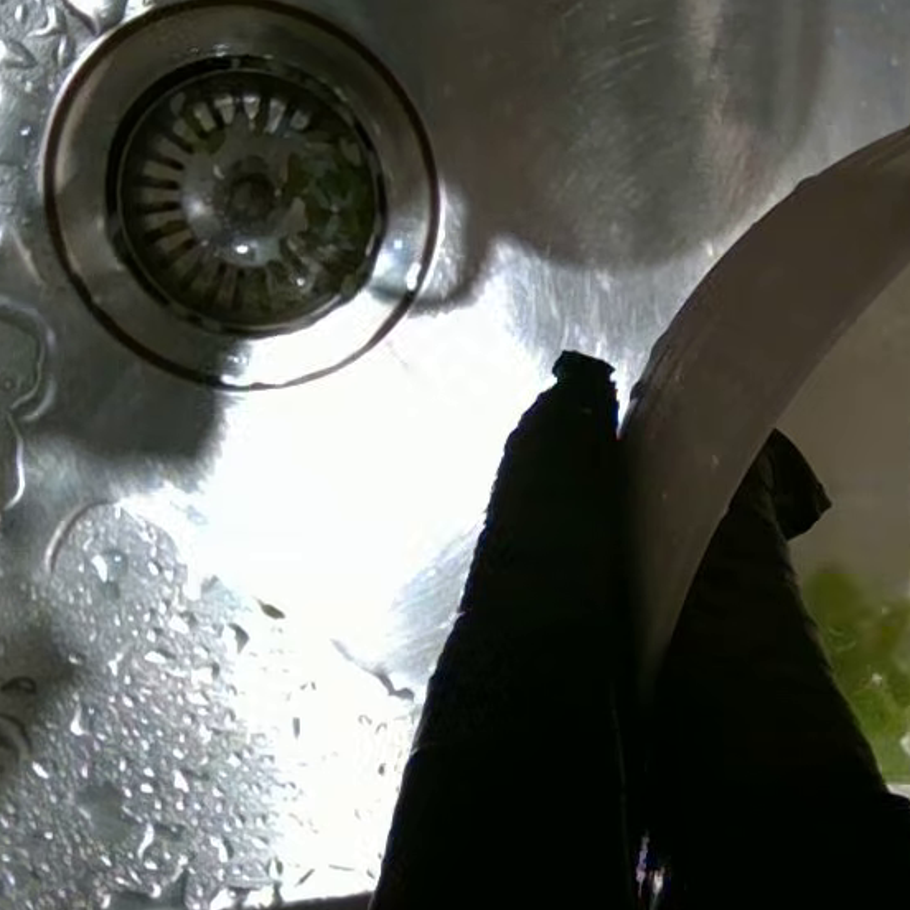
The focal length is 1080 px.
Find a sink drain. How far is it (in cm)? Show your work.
Location: (238, 162)
Opposite edges: (45, 194), (436, 194)
Size in pixels = 436 − 45 = 391 px
True size ≈ 12.0 cm
Distance = focal length × true size / size in pixels = 1080 × 12.0 / 391 = 33.1 cm
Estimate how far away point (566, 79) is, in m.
0.347
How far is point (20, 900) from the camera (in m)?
0.410
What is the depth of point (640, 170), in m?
0.363
